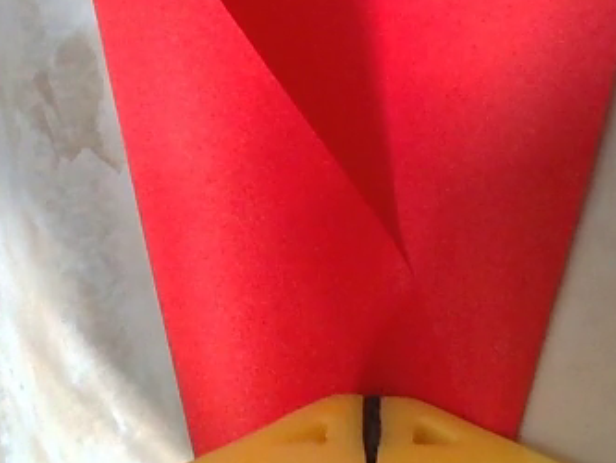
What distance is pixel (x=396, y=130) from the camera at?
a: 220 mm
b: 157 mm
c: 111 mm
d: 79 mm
d

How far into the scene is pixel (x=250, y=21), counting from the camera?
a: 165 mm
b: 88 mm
b

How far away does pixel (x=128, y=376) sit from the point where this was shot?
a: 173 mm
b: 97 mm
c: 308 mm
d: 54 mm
a

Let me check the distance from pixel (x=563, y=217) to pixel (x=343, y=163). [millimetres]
28 mm

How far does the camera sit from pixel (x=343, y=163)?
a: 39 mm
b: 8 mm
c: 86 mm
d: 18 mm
c

